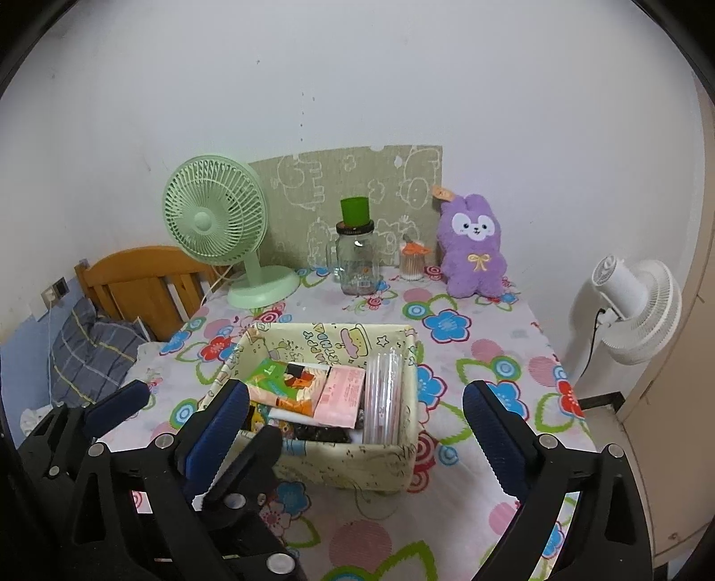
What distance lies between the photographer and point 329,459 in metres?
0.19

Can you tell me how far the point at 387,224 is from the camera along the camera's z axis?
60.8cm

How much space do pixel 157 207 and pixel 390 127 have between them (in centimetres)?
68.8

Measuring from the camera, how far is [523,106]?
39.7 centimetres

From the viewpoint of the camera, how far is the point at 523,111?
1.327ft

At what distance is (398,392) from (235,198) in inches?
14.71

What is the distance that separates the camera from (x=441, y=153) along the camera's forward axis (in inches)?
19.73

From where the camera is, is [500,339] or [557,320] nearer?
[500,339]

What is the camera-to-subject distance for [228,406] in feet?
0.30

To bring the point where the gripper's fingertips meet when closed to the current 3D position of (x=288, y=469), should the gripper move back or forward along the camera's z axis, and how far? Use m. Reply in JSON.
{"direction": "forward", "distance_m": 0.091}

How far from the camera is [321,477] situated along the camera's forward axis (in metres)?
0.22

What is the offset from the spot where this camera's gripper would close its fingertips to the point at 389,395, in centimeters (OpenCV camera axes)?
(2.9, 4.2, 10.6)

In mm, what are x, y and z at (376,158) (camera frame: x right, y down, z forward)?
(45, -317, 529)

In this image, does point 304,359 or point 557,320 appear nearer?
point 304,359

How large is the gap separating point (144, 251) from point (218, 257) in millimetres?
494

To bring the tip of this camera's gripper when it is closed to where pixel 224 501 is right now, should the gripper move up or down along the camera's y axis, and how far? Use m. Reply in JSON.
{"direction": "down", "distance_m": 0.025}

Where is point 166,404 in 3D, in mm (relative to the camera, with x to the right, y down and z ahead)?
(-295, 152, 335)

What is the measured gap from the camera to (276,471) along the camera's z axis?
0.23 metres

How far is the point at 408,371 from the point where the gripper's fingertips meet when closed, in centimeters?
12.5

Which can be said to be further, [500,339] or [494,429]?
[500,339]

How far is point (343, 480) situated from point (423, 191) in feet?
1.82

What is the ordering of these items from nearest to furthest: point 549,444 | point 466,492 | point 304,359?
point 549,444 < point 466,492 < point 304,359

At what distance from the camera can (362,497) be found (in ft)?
0.74

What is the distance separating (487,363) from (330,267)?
439mm

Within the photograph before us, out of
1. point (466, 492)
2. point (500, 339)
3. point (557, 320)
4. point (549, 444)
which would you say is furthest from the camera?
point (557, 320)

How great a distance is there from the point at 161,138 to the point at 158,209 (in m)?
0.22

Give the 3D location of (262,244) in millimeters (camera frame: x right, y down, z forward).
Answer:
(-241, -161, 676)
